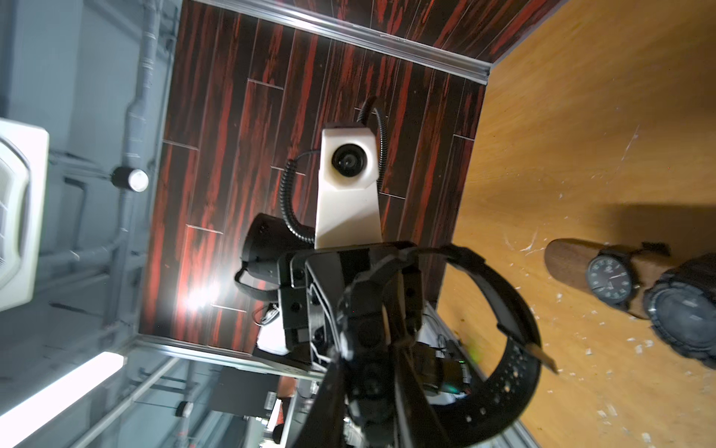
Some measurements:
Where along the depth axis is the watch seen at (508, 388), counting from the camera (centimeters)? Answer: 9.5
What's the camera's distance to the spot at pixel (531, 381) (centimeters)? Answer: 9.3
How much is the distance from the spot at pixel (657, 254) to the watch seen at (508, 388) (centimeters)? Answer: 22.4
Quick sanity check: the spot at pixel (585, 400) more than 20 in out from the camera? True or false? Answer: False
